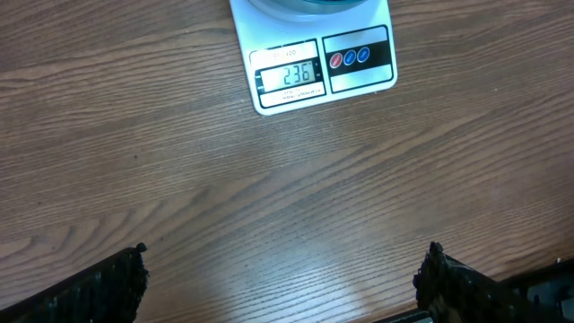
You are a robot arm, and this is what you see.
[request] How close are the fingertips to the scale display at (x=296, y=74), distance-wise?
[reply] Measured at the fingertips, my distance to the scale display at (x=296, y=74) is 23.1 cm.
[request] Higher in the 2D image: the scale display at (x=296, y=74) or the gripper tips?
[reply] In the 2D image, the scale display at (x=296, y=74) appears higher than the gripper tips.
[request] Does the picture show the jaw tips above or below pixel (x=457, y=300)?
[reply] In the picture, the jaw tips are above pixel (x=457, y=300).
